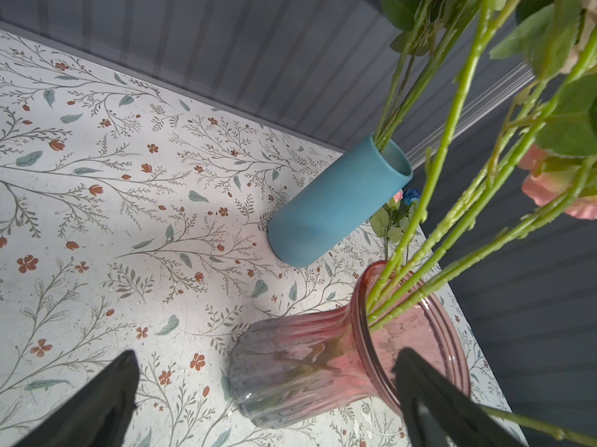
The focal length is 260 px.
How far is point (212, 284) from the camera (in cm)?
34.7
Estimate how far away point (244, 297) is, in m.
0.362
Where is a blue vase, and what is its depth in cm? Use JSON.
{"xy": [363, 179], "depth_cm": 30.0}
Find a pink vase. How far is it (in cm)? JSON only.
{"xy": [309, 363], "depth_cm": 21.6}
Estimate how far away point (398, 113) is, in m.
0.279
